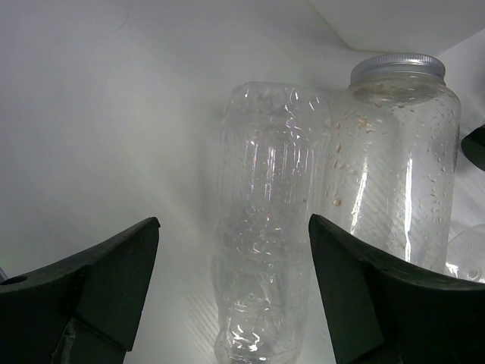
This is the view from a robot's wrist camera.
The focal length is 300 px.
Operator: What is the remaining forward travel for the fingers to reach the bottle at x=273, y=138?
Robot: Roughly 90 mm ahead of the tips.
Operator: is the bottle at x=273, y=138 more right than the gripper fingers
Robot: Yes
